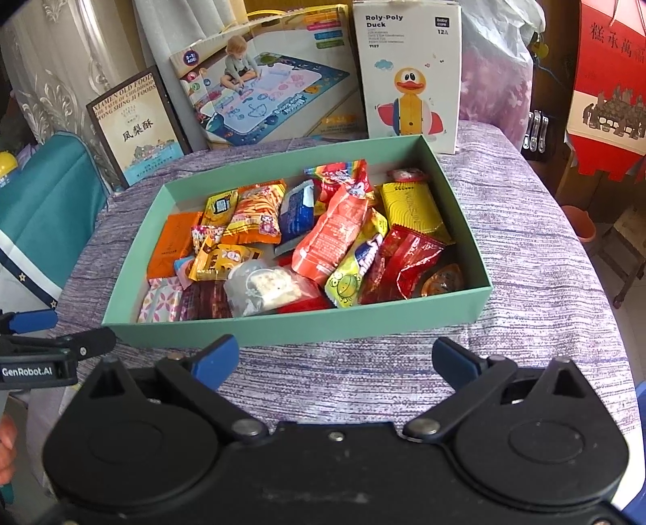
**Question:** Give me the direct distance from point (288, 131) to point (394, 176). Give it in mm. Answer in JSON.
**Answer:** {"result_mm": 250}

**Question:** Give me the direct distance from point (560, 204) to point (87, 339). Give it in mm. Answer in JSON.
**Answer:** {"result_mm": 1215}

**Question:** Give me the direct distance from point (467, 125) to point (542, 224). Give it in mm. Answer in JSON.
**Answer:** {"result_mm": 269}

**Question:** Who is nearer to the camera, point (87, 339) or point (394, 176)? Answer in JSON.
**Answer:** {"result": "point (87, 339)"}

**Question:** Guess how far point (431, 145) is from the lens. Give it in mm. Answer in JSON.
**Answer:** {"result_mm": 420}

**Question:** Along the viewing direction, how far away is point (560, 204) (mm)? Answer in JSON.
**Answer:** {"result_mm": 827}

